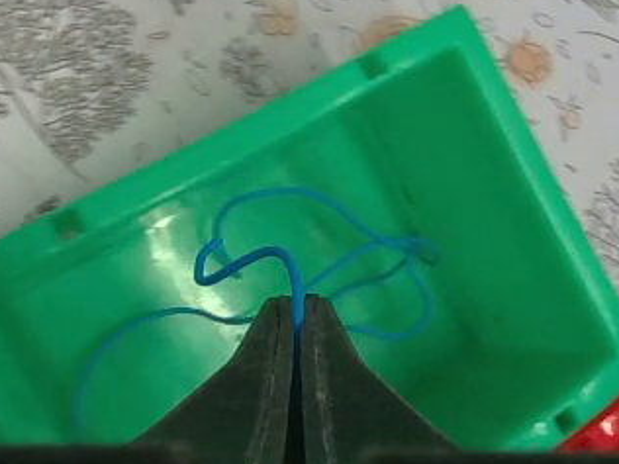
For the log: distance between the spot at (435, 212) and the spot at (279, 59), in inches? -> approx 3.1 in
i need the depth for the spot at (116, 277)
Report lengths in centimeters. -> I'd say 25.5 cm.
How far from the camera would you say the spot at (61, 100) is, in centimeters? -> The camera is 25.6 cm from the spot at (61, 100).
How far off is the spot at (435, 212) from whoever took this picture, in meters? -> 0.267 m, roughly.
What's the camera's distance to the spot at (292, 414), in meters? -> Around 0.092 m.
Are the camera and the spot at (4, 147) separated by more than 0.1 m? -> Yes
